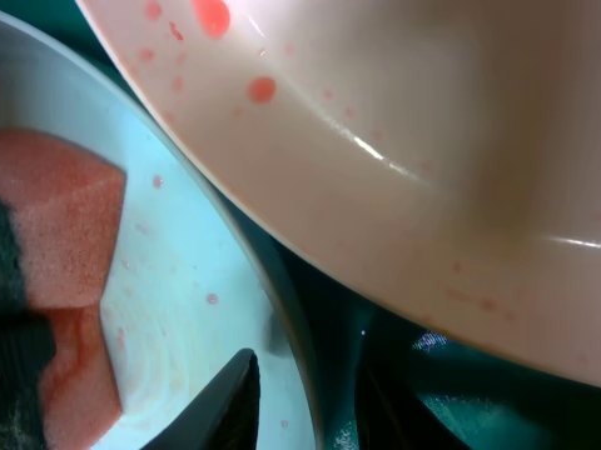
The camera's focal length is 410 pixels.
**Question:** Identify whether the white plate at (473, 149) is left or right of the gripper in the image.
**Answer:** right

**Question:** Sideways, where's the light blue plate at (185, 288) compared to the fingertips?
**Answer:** 0.031 m to the left

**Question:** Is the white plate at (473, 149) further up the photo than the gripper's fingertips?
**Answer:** yes

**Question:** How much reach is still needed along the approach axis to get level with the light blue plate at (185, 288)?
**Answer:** roughly 0.016 m

